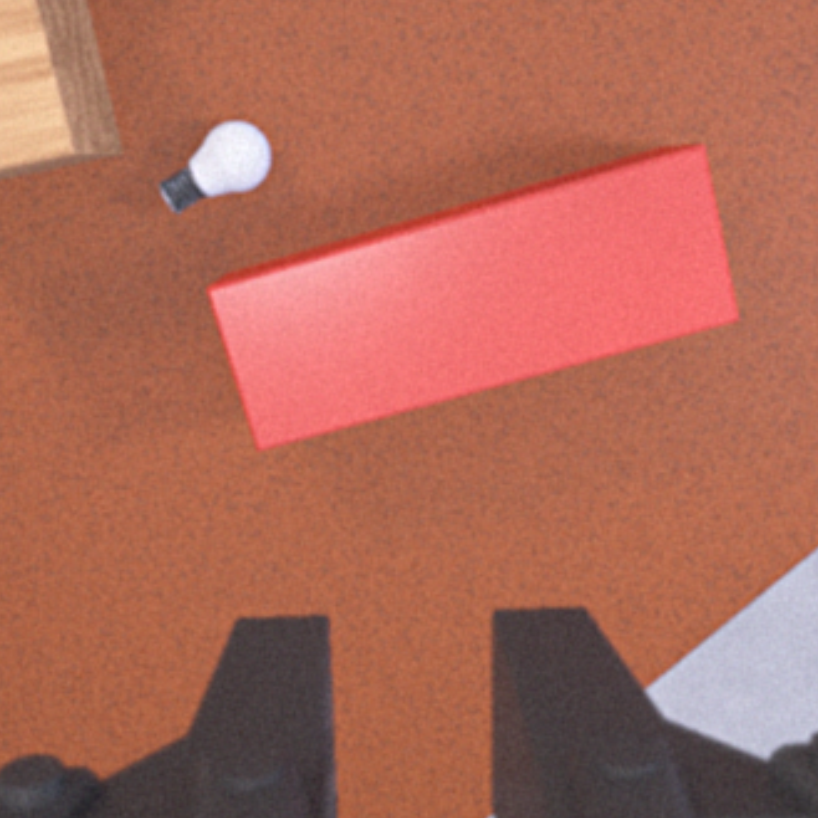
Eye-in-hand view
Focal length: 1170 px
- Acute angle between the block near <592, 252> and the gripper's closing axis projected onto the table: 14°
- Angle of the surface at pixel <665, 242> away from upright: 90°
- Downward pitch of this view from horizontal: 78°
